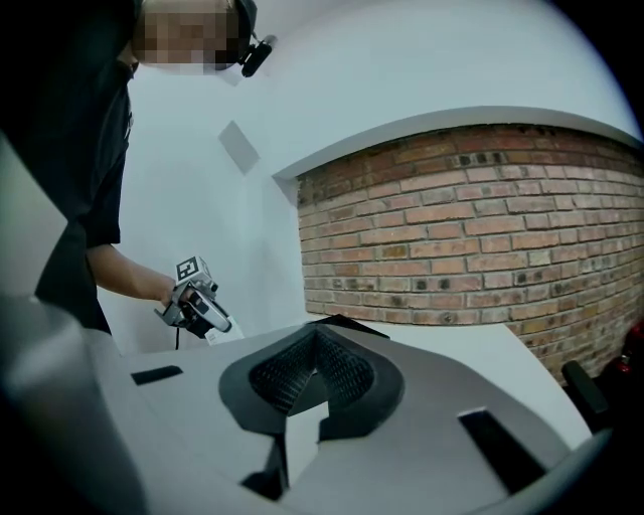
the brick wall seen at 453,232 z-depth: 39.9 centimetres
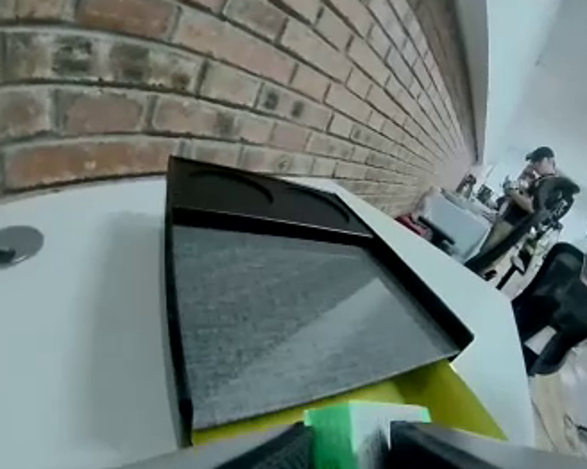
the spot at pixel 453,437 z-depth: 5.9 centimetres
